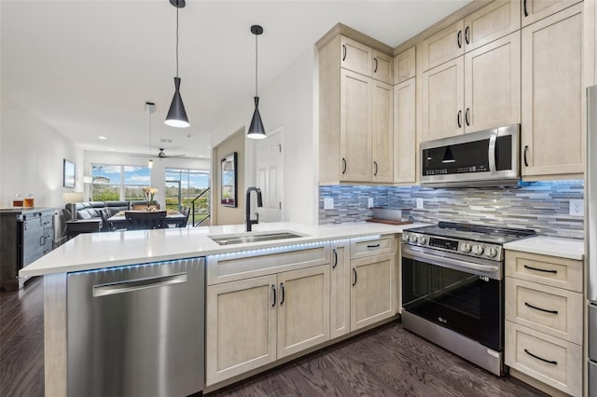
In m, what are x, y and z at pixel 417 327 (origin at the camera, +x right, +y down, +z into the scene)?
(1.02, 1.11, 2.33)

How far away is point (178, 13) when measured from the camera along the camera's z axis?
2.31 metres

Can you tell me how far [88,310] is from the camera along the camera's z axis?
1303 mm

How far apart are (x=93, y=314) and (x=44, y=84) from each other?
415 centimetres

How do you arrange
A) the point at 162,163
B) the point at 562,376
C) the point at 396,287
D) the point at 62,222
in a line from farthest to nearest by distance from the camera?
1. the point at 162,163
2. the point at 62,222
3. the point at 396,287
4. the point at 562,376

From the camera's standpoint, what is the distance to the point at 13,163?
4438mm

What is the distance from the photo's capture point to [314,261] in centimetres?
201

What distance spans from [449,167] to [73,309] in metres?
2.74

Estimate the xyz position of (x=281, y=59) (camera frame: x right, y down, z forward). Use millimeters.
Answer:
(-194, -1571, 3061)

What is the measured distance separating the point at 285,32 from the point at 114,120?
4842mm

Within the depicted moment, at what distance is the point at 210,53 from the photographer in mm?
2979

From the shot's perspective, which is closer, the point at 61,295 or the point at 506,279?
the point at 61,295

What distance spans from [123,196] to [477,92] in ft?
35.9

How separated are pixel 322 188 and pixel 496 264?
1552 mm

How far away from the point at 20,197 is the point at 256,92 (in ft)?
14.6

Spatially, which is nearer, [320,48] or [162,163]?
[320,48]

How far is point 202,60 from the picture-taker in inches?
123

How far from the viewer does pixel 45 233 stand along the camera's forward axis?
423cm

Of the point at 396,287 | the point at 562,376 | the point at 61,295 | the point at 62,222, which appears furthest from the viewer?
the point at 62,222

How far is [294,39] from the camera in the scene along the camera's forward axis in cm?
270

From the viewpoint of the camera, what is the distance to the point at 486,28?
216cm

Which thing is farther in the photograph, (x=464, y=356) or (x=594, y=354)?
(x=464, y=356)

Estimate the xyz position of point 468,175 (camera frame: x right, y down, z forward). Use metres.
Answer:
(1.40, -0.19, 2.24)
